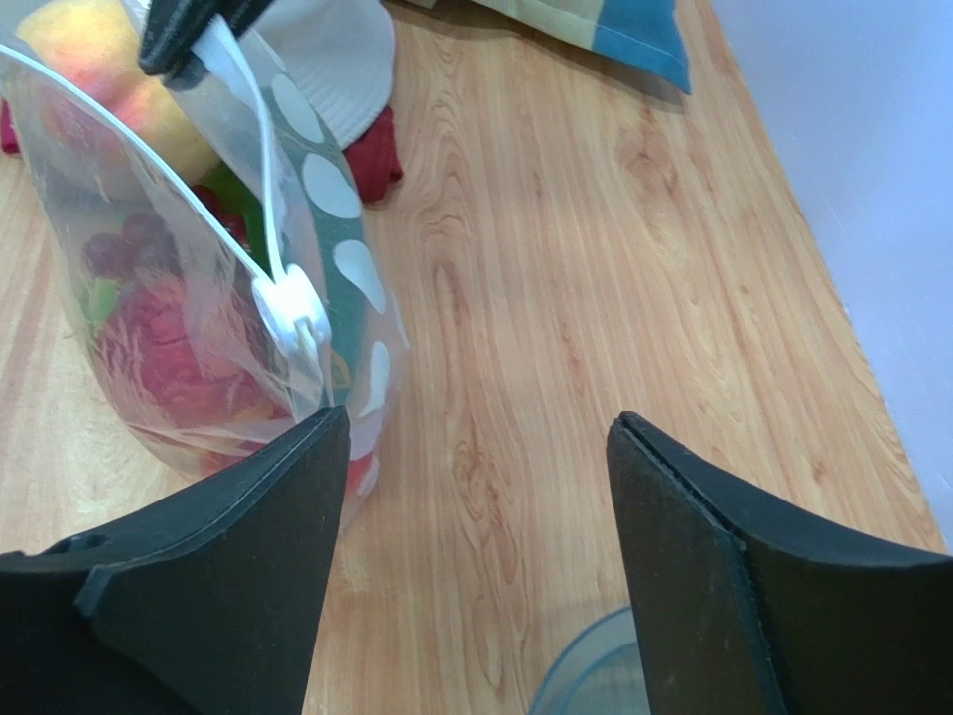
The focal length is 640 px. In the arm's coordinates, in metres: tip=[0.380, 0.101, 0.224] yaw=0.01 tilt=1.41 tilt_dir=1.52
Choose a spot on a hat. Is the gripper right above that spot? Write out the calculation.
Hat: at (330, 36)
Spot straight below the gripper: (334, 582)
Gap right in the picture ≈ -0.046 m
Gap up in the picture ≈ 0.319 m
Picture right, in the arm's axes = (cos(yaw), sin(yaw)) = (cos(0.01), sin(0.01)) = (1.000, 0.010)
Picture up, in the arm's axes = (-sin(yaw), cos(yaw)) = (-0.010, 1.000)
Move = gap right × picture right + gap up × picture up = -0.046 × (1.000, 0.010) + 0.319 × (-0.010, 1.000) = (-0.049, 0.319) m
Goal = tip + move = (0.380, 0.101) + (-0.049, 0.319) = (0.331, 0.420) m
Distance to move = √((-0.049)² + 0.319²) = 0.323 m
Lined up (within 0.02 m)? 0.323 ≥ 0.02, so no
